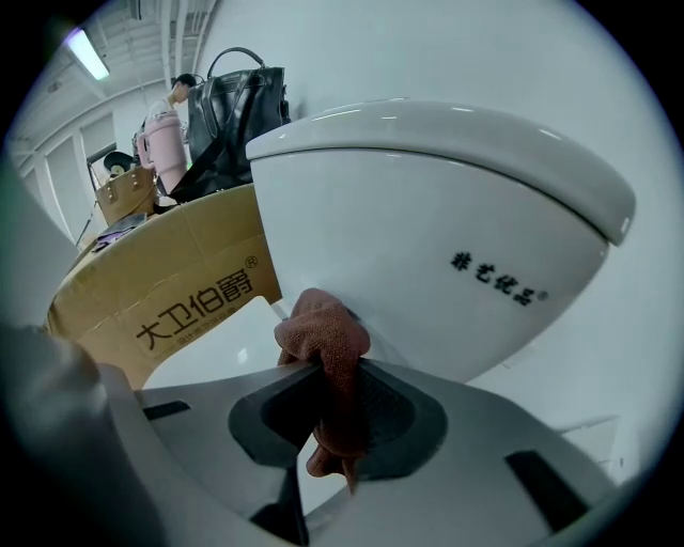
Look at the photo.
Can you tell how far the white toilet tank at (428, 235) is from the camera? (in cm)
The camera is 7.2 centimeters from the white toilet tank at (428, 235).
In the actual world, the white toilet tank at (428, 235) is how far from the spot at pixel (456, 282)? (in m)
roughly 0.028 meters
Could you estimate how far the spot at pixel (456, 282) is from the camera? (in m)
About 0.071 meters from the camera.
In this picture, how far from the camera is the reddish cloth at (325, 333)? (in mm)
It's 101 millimeters away.
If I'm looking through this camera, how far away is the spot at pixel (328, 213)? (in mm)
116 millimeters from the camera.
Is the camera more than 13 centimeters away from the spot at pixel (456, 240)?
no
